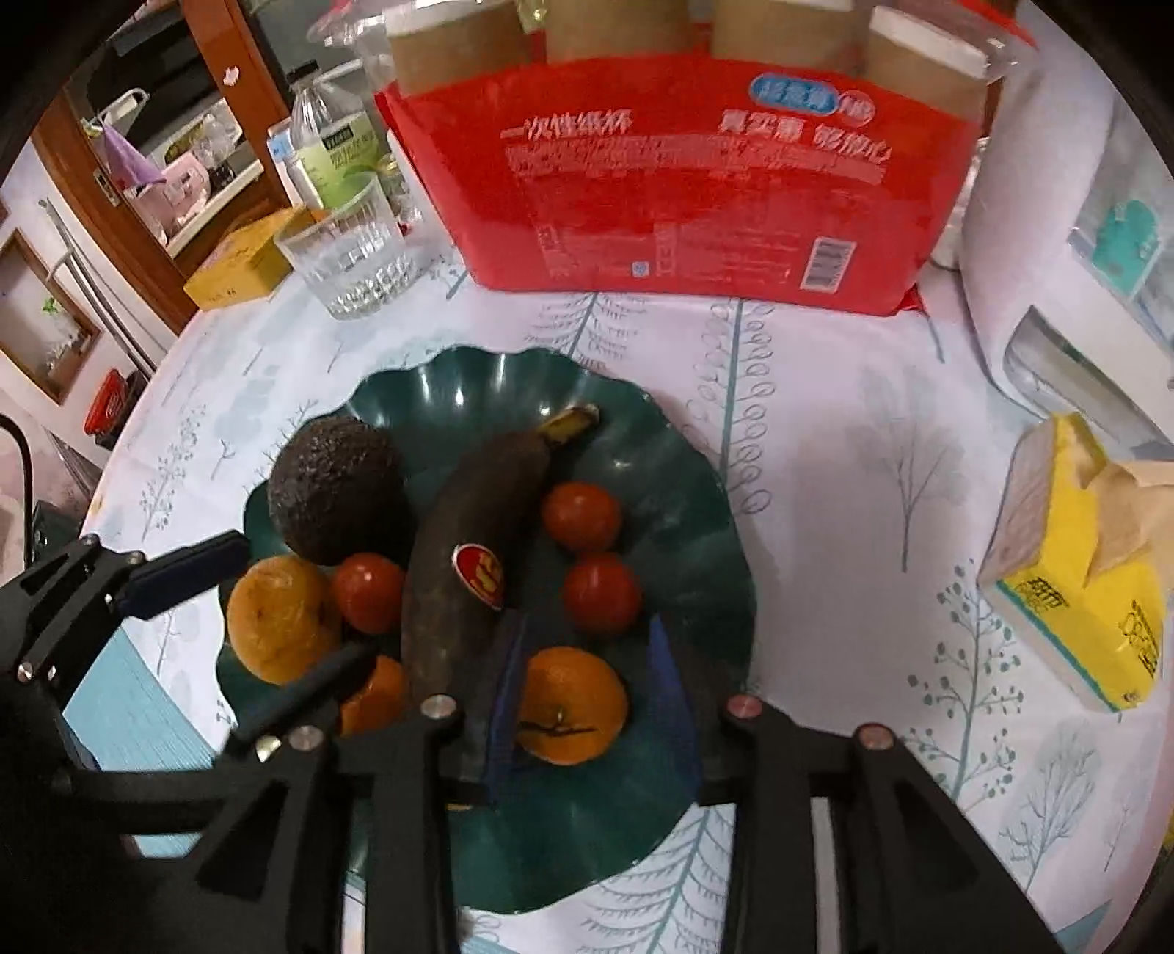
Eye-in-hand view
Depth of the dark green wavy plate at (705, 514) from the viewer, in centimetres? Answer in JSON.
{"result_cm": 15.6}
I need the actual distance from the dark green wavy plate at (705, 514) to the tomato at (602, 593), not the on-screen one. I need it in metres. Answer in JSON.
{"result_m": 0.046}
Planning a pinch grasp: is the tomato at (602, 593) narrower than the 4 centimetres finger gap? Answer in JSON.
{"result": true}
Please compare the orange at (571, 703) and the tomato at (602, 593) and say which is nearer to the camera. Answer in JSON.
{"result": "orange"}
